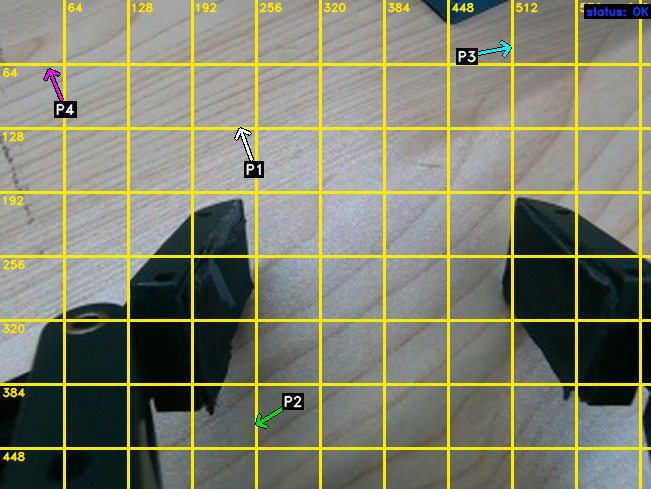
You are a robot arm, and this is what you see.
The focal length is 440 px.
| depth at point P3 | 14.1 cm |
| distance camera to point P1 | 13.0 cm |
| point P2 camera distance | 9.5 cm |
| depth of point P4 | 14.2 cm |
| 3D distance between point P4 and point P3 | 14.7 cm |
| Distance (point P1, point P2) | 8.1 cm |
